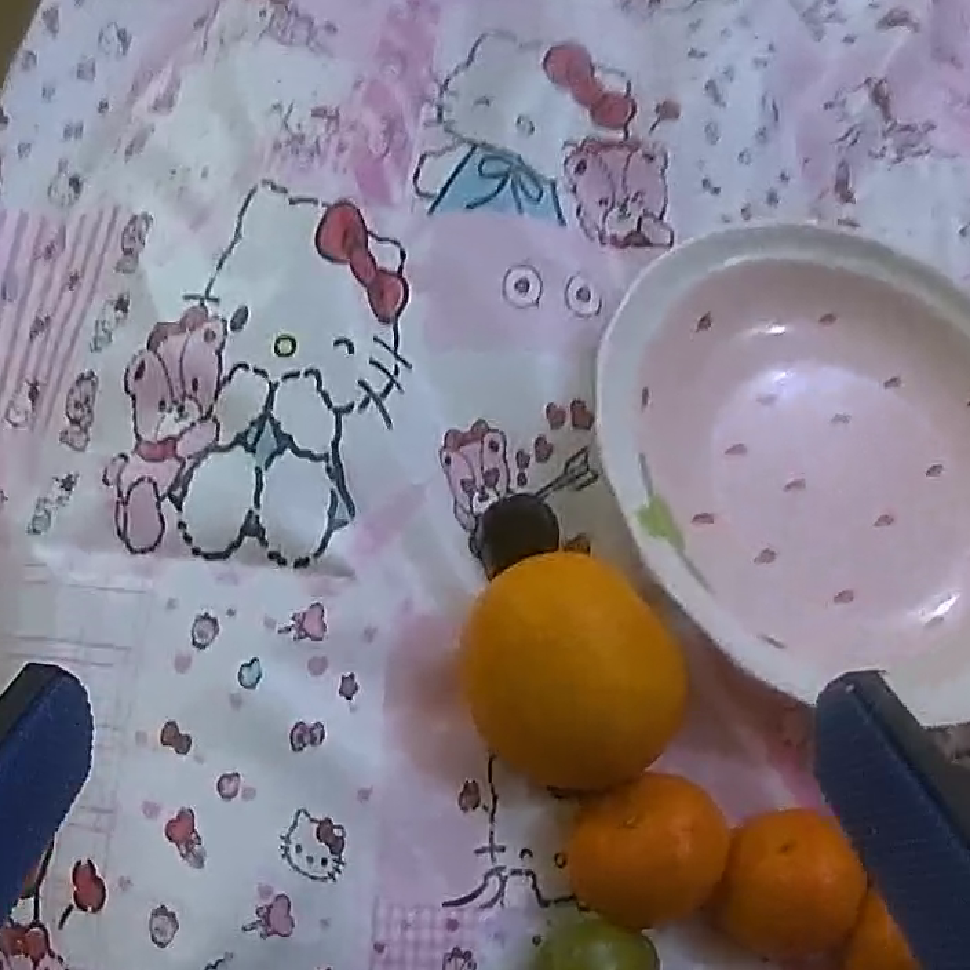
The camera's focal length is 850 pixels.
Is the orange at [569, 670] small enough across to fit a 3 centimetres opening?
no

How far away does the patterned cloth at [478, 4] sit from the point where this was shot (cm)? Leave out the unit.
39.8

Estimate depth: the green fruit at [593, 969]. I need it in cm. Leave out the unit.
17.7

